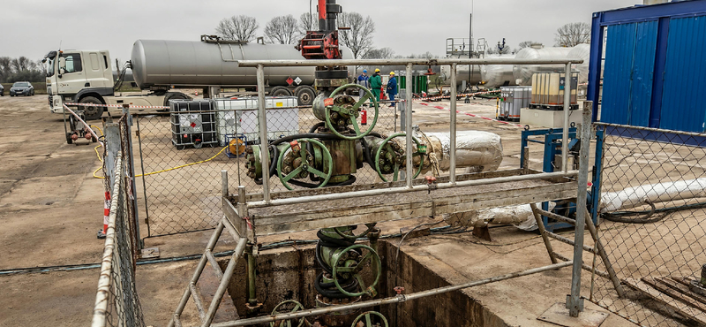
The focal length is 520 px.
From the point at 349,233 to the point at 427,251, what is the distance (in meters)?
1.51

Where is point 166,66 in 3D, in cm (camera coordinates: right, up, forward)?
(-726, 376, 2038)

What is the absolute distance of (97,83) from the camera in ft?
67.7

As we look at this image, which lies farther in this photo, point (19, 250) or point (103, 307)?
point (19, 250)

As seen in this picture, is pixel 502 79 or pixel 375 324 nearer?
pixel 375 324

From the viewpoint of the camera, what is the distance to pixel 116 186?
10.2 ft

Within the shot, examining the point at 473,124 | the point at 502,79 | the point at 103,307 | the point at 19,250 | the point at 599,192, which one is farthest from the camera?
the point at 502,79

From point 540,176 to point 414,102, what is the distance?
2258 cm

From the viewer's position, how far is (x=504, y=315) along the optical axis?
167 inches

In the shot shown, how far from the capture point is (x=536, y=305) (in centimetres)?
443

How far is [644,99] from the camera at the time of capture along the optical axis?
12.9 m

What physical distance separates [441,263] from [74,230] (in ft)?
15.6

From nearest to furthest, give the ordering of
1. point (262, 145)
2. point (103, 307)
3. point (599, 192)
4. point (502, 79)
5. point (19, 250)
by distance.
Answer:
point (103, 307)
point (262, 145)
point (599, 192)
point (19, 250)
point (502, 79)

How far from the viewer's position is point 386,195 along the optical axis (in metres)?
3.80

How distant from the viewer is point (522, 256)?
5.57 m

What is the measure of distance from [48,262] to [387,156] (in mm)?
3936

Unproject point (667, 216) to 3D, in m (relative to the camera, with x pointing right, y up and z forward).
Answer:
(4.01, -0.68, 6.68)

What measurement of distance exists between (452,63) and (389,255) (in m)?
3.08

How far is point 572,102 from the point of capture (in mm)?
17047

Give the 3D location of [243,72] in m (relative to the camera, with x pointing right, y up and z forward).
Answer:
(-4.54, 3.73, 21.62)

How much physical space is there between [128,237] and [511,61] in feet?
10.2

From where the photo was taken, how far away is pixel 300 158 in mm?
4246

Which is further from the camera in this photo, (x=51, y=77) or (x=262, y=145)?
(x=51, y=77)
